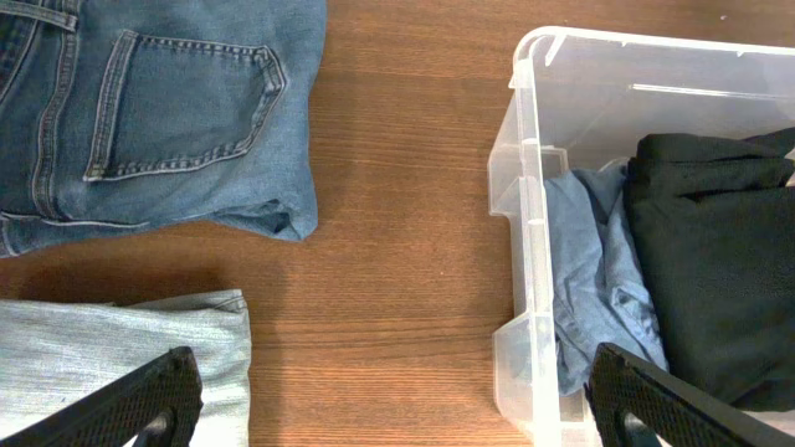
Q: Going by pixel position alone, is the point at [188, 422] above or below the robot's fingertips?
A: below
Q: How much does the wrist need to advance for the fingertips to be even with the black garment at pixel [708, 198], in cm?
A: 22.4
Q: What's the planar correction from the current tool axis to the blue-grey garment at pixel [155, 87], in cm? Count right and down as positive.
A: [-20.9, -2.6]
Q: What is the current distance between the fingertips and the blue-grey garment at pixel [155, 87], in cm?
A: 35.5
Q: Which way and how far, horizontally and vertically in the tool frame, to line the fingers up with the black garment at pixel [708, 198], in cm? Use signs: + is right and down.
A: [24.5, 4.9]
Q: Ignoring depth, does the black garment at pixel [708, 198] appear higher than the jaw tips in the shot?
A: yes
